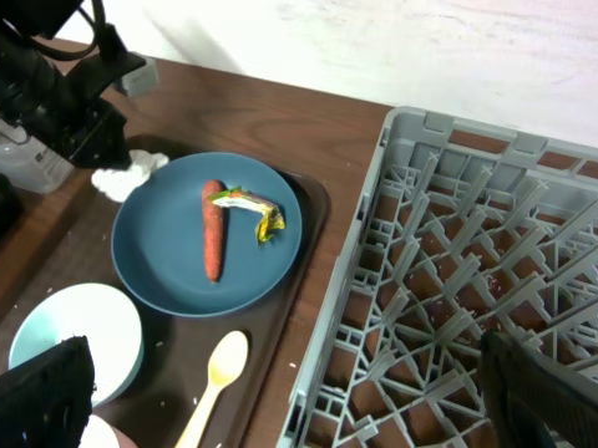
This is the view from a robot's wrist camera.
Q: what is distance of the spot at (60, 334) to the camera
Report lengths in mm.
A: Approximately 393 mm.
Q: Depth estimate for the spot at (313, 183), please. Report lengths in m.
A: Approximately 0.517 m.
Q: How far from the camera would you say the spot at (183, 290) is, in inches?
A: Approximately 17.0 in.
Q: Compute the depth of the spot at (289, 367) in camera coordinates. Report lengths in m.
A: Approximately 0.396 m.
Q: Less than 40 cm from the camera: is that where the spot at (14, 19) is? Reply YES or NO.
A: YES.
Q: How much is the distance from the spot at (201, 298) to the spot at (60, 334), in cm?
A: Approximately 14.4 cm.
